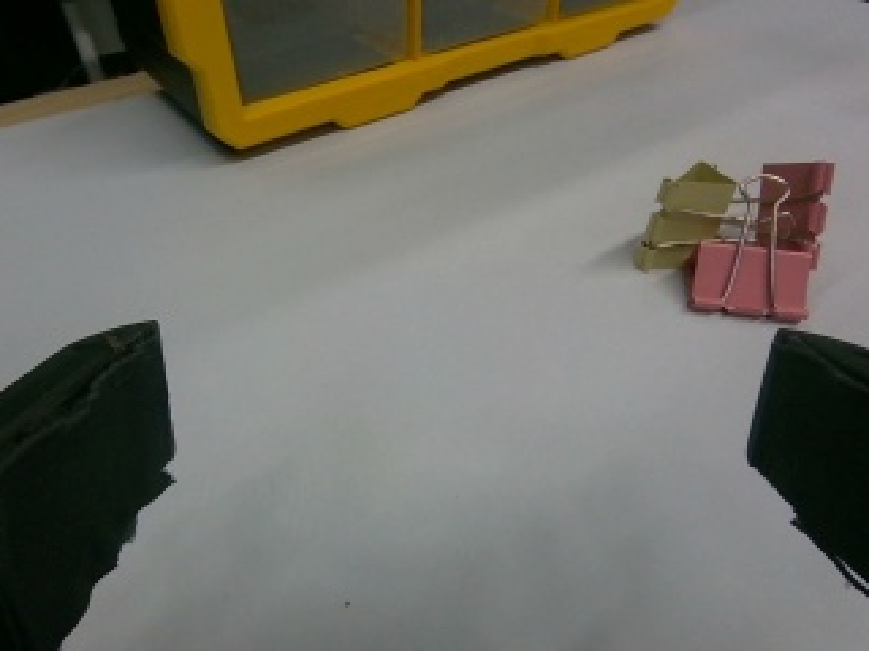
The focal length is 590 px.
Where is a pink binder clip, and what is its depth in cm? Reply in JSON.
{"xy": [750, 272], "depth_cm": 23.1}
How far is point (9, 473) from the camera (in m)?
0.057
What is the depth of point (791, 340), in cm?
8.2
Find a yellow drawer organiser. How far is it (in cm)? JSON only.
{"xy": [275, 66], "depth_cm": 31.8}
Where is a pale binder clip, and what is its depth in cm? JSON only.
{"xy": [693, 196], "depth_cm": 23.0}
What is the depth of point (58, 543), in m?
0.064
